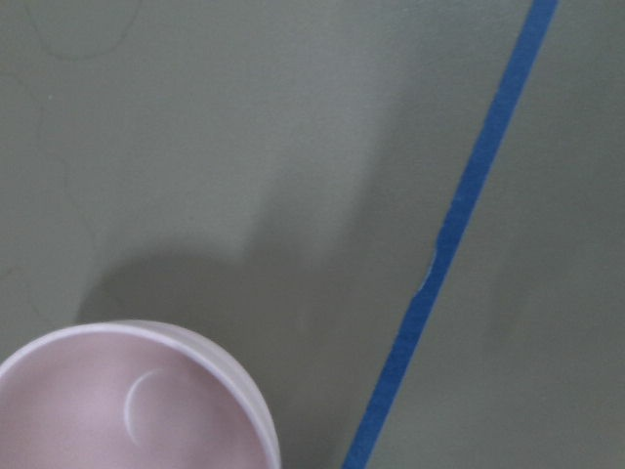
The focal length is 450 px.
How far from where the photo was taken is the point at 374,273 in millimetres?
204

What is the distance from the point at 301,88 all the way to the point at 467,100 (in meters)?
0.073

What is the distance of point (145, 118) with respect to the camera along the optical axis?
21.1 centimetres

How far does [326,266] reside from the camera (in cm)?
20.6

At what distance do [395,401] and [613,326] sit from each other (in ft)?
0.329

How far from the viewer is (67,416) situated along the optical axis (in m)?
0.199

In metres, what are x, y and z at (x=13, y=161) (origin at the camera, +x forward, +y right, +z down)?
(0.218, -0.146, -0.035)

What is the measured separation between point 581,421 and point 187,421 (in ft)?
0.584

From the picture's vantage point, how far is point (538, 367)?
0.199m

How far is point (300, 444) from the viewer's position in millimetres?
212

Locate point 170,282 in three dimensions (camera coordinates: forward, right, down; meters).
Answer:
(0.214, -0.068, 0.024)

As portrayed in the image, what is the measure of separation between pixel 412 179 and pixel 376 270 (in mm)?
44

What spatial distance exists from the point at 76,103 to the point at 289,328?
147mm

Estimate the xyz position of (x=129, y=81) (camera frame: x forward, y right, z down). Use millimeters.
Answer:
(211, -86, -71)

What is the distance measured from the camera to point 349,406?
0.684 ft

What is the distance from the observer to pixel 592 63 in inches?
7.51

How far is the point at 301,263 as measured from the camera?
20.7 cm
